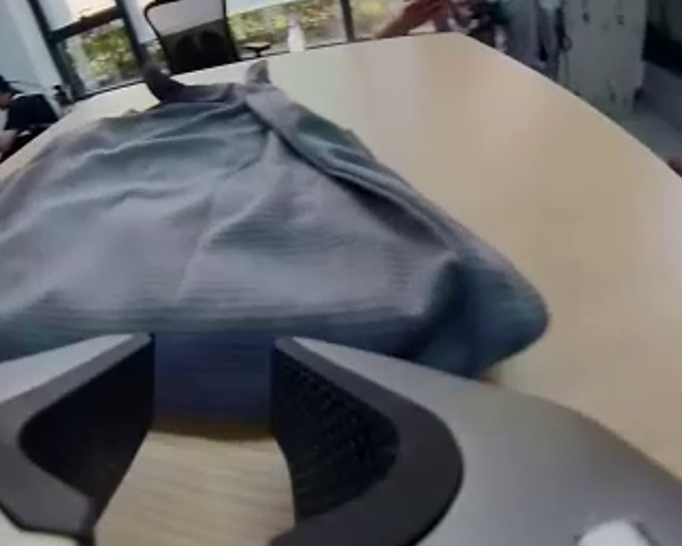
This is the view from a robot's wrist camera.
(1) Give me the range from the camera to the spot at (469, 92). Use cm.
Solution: 39.6 centimetres
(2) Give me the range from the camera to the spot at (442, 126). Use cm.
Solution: 33.8 centimetres
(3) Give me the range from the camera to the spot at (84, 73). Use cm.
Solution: 177.7 centimetres
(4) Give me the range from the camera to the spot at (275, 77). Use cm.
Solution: 49.7 centimetres
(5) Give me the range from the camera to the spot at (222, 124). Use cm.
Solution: 29.2 centimetres
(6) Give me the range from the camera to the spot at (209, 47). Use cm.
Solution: 139.4 centimetres
